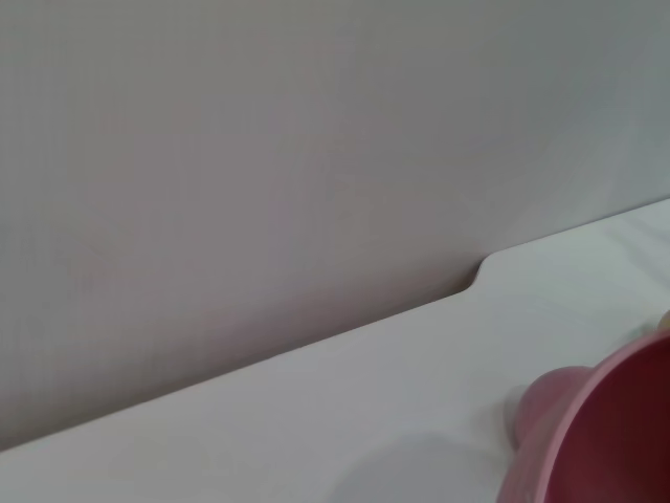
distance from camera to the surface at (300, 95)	28.5 cm
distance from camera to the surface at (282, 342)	40.0 cm
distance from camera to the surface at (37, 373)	29.8 cm
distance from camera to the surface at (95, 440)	29.3 cm
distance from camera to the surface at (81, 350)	30.6 cm
